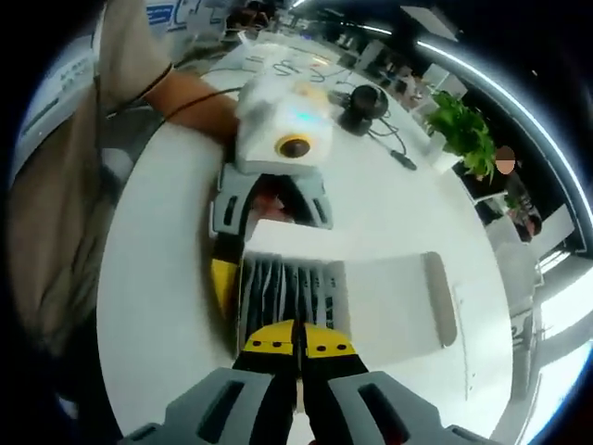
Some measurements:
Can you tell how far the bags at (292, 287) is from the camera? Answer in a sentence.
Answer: It's roughly 128 mm from the lens.
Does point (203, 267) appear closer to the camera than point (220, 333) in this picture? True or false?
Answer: false
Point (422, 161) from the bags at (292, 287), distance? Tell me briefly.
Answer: ~689 mm
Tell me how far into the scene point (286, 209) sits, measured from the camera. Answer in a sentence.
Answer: I'd say 200 mm.
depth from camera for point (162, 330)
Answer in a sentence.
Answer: It's roughly 124 mm from the lens.
